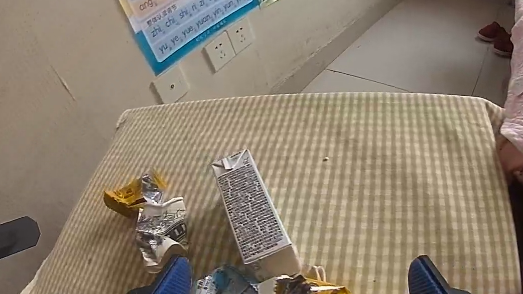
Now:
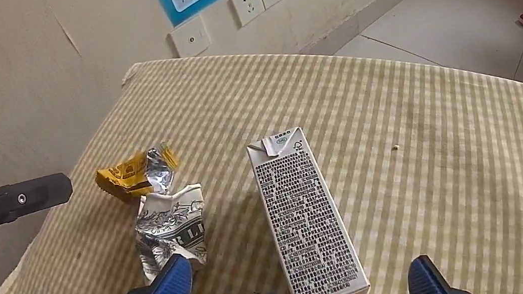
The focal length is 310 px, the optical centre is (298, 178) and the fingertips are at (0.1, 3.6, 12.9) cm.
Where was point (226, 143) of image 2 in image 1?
[201, 168]
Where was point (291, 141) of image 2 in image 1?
[242, 158]
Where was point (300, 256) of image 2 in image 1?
[245, 229]
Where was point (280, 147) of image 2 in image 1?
[233, 163]
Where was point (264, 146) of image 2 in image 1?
[223, 163]
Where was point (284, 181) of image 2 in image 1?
[236, 184]
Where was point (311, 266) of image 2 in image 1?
[252, 234]
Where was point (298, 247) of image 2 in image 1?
[244, 224]
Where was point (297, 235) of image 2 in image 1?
[244, 216]
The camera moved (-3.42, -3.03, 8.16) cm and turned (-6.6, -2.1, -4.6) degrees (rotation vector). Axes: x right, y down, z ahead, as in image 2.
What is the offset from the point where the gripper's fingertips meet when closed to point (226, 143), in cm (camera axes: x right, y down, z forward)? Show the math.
Match in image 1: (201, 168)
Lens distortion: small
With the camera's turn undone = (201, 168) rotated by (6.6, 2.1, 4.6) degrees = (215, 125)
Parallax in y = 125 − 143 = -18 px
Pixels from centre = 125 − 178 = -53 px
Depth = (focal length × move down − pixels from centre × move ahead) / parallax = (310 × (-3.03) − (-53) × 8.16) / (-18) = (-939.3 − (-432.48)) / (-18) = -506.82 / (-18) = 28.2 cm
Right of the camera ≈ -6.7 cm
Down from the camera ≈ -3.3 cm
Offset = (right, down, depth) − fingertips = (-6.7, -3.3, 28.2) − (0.1, 3.6, 12.9) = (-6.8, -6.9, 15.3) cm
Would closing now pinch that exact spot? no
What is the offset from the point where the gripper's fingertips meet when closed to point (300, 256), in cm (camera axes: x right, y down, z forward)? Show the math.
Match in image 1: (245, 229)
Lens distortion: small
With the camera's turn undone = (245, 229) rotated by (6.6, 2.1, 4.6) degrees = (255, 189)
Parallax in y = 189 − 256 = -67 px
Pixels from centre = 189 − 178 = 11 px
Depth = (focal length × move down − pixels from centre × move ahead) / parallax = (310 × (-3.03) − 11 × 8.16) / (-67) = (-939.3 − 89.76) / (-67) = -1029.06 / (-67) = 15.4 cm
Right of the camera = (x − centre x) × depth / focal length = (300 − 298) × 15.4 / 310 = 0.1 cm
Down from the camera = (y − centre y) × depth / focal length = (256 − 178) × 15.4 / 310 = 3.9 cm
Offset = (right, down, depth) − fingertips = (0.1, 3.9, 15.4) − (0.1, 3.6, 12.9) = (0.0, 0.3, 2.5) cm
Would closing now pinch that exact spot? no
